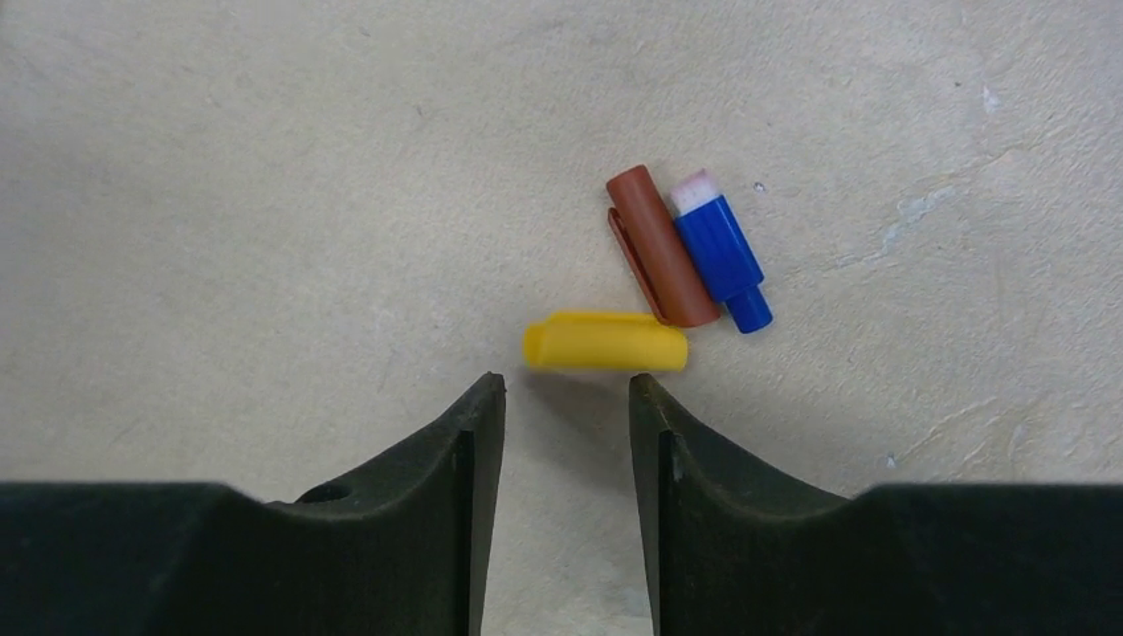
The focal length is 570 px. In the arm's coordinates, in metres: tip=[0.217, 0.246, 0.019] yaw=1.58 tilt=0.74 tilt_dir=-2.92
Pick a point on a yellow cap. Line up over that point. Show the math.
Yellow cap: at (583, 338)
Spot straight below the gripper: (573, 377)
Error right in the image ≈ 0.004 m
Error up in the image ≈ 0.013 m
Image right, in the arm's axes = (cos(yaw), sin(yaw)) = (cos(1.58), sin(1.58)) = (-0.009, 1.000)
Image up, in the arm's axes = (-sin(yaw), cos(yaw)) = (-1.000, -0.009)
Move = error right × image right + error up × image up = 0.004 × (-0.009, 1.000) + 0.013 × (-1.000, -0.009) = (-0.013, 0.004) m
Target = tip + move = (0.217, 0.246) + (-0.013, 0.004) = (0.204, 0.250) m
Length of the move = √((-0.013)² + 0.004²) = 0.014 m
Lined up already (within 0.02 m)? 0.014 < 0.02, so yes
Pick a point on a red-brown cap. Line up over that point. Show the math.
Red-brown cap: at (683, 308)
Spot straight below the gripper: (573, 377)
Error right in the image ≈ 0.029 m
Error up in the image ≈ 0.021 m
Image right, in the arm's axes = (cos(yaw), sin(yaw)) = (cos(1.58), sin(1.58)) = (-0.009, 1.000)
Image up, in the arm's axes = (-sin(yaw), cos(yaw)) = (-1.000, -0.009)
Move = error right × image right + error up × image up = 0.029 × (-0.009, 1.000) + 0.021 × (-1.000, -0.009) = (-0.021, 0.029) m
Target = tip + move = (0.217, 0.246) + (-0.021, 0.029) = (0.196, 0.275) m
Length of the move = √((-0.021)² + 0.029²) = 0.036 m
Lined up already (within 0.02 m)? 0.036 ≥ 0.02, so no
